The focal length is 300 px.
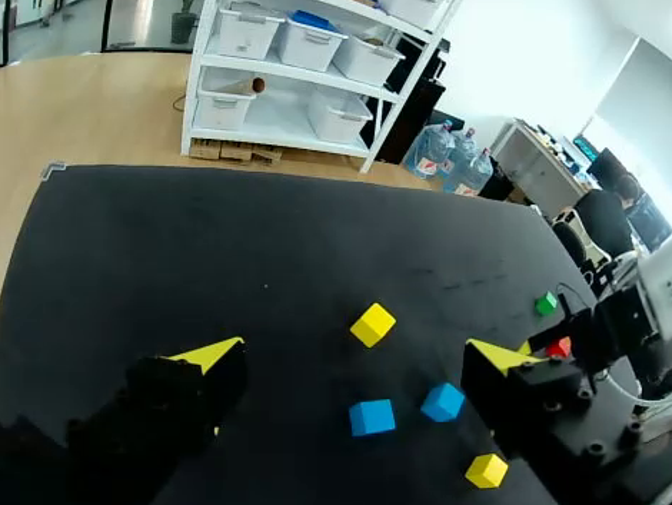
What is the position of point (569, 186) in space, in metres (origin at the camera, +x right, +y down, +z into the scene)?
(2.193, -0.589, 2.155)

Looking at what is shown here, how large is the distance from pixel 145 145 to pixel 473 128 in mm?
2547

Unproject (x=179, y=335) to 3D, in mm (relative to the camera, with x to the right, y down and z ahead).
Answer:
(-144, 77, 243)

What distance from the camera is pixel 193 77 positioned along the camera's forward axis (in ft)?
3.573

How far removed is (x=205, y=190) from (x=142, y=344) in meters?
0.212

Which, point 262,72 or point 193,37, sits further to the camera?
point 193,37

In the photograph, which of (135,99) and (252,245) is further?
(135,99)

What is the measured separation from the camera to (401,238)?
44.5 centimetres

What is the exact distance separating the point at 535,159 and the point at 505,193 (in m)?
0.903

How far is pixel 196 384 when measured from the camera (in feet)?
0.222

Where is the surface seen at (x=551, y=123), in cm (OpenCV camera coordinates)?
(226.7, -133.6, 236.5)

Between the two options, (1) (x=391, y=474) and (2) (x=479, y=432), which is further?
(2) (x=479, y=432)

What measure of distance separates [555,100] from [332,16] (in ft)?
7.845

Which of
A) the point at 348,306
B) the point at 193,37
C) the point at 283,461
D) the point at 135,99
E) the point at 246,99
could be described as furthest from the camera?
the point at 193,37

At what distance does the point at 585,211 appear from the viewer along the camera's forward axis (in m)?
1.499

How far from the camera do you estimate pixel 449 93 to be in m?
2.021

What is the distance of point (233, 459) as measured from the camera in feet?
0.639

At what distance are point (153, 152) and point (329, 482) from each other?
1626 mm

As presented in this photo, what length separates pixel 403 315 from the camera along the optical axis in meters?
0.356

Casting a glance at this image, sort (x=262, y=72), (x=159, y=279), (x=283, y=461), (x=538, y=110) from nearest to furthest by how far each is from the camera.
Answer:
(x=283, y=461) → (x=159, y=279) → (x=262, y=72) → (x=538, y=110)

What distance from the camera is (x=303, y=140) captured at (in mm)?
1552

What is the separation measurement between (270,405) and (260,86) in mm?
1374

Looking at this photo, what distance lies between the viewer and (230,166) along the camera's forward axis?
1.465m
